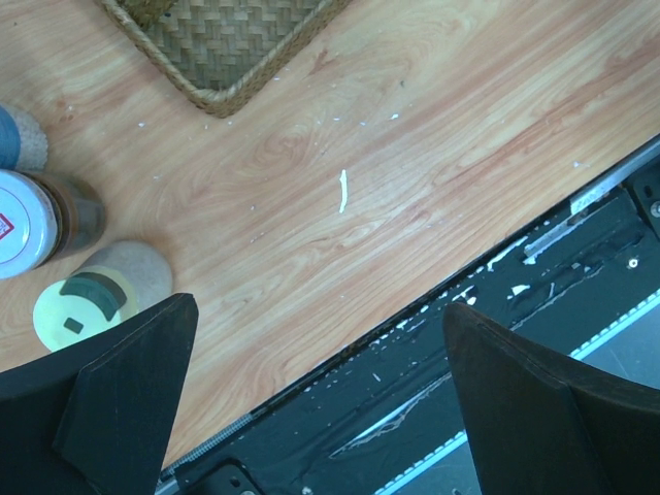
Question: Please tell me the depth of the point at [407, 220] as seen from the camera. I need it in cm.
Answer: Somewhere near 36.8 cm.

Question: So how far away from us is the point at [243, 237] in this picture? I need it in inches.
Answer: It's about 13.8 in away.

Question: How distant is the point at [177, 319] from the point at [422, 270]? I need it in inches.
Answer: 10.8 in or so.

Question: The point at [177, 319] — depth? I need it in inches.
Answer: 5.2 in from the camera.

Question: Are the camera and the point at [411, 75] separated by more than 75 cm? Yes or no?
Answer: no

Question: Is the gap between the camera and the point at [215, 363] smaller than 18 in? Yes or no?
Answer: yes

